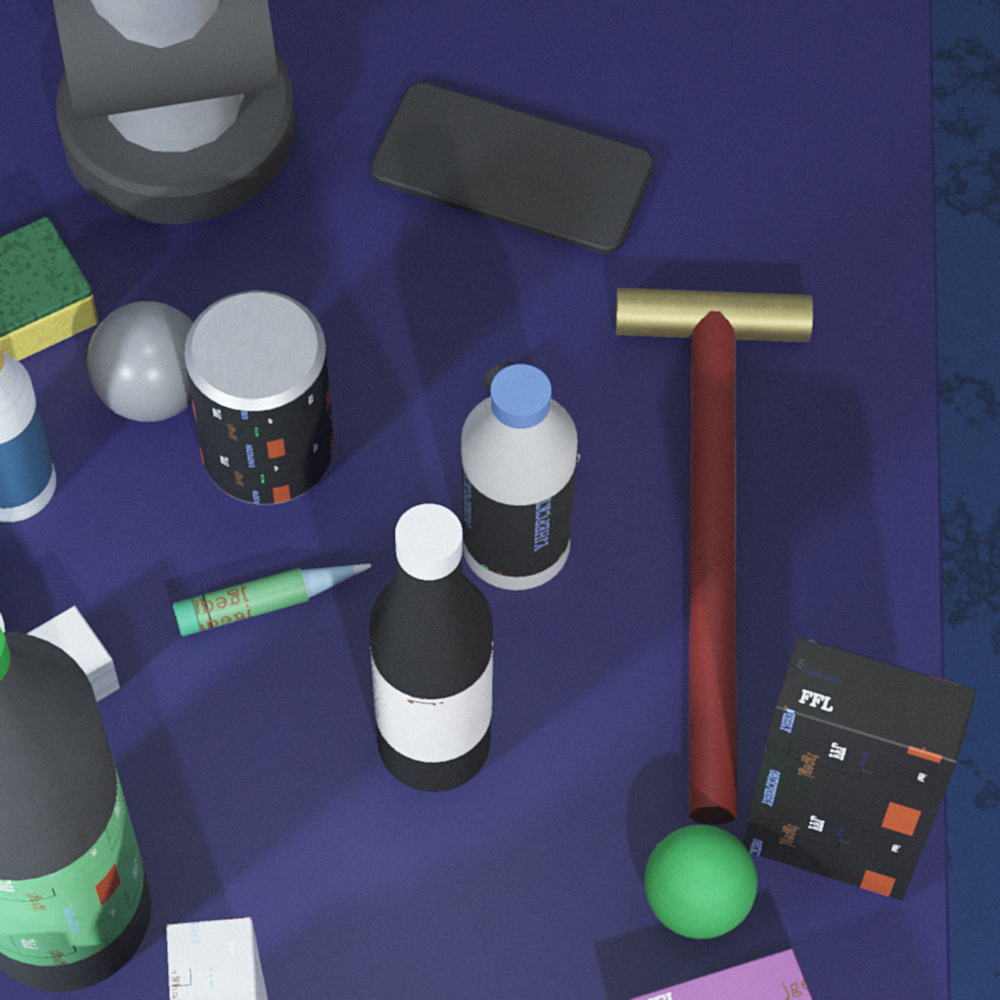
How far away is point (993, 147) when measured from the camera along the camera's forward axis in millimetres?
2649

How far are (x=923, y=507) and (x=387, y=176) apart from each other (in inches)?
14.59

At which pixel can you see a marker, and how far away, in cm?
(258, 597), 146.6 cm

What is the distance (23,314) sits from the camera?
1.529m

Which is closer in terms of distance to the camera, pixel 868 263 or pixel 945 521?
pixel 868 263

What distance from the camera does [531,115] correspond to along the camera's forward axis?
1634 mm

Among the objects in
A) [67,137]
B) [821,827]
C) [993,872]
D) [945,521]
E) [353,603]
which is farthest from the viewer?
[945,521]

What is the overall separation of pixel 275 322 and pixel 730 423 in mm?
262

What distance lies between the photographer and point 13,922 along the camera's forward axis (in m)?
1.291

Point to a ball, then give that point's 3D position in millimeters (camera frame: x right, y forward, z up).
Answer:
[141,361], at (-195, 1485, 75)

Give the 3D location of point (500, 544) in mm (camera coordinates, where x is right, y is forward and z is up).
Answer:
(0, 1446, -24)

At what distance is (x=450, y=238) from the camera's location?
63.01 inches

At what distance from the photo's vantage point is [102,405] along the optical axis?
1543mm

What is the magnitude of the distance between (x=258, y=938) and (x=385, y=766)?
114 mm

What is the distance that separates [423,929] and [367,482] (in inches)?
10.36

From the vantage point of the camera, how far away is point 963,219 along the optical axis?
260.8 cm

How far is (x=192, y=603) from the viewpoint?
146.4 cm

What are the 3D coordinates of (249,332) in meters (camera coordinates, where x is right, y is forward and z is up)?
(-0.132, 1.438, 0.088)

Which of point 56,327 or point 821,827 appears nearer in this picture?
point 821,827
